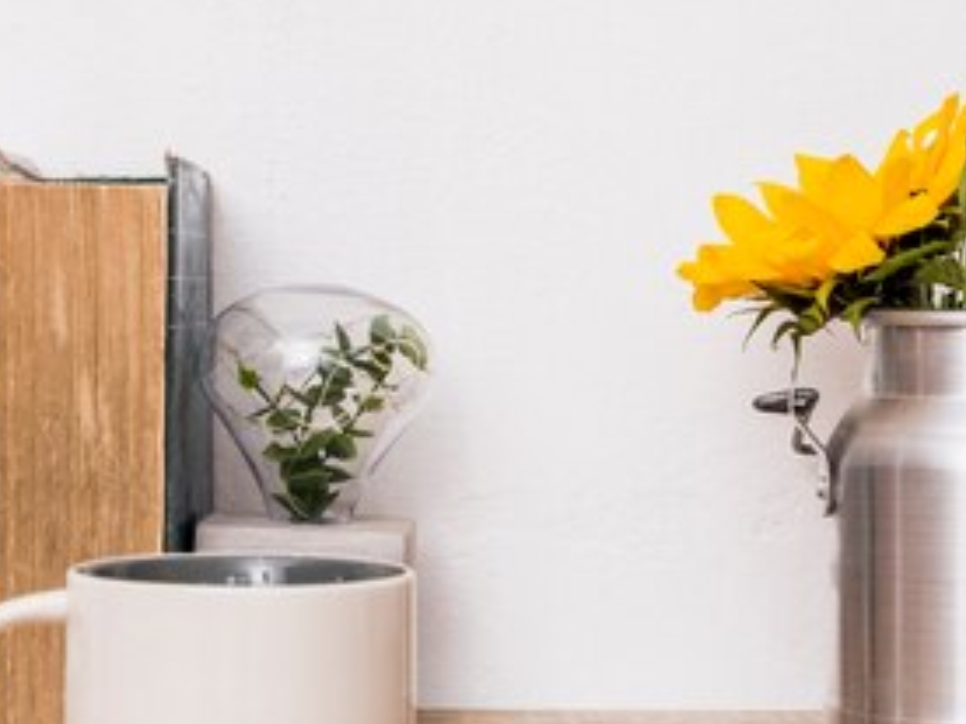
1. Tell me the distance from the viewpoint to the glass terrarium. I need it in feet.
Approx. 4.5 ft.
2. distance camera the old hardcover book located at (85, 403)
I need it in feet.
Approx. 4.4 ft.
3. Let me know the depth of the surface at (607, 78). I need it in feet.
Approx. 4.9 ft.
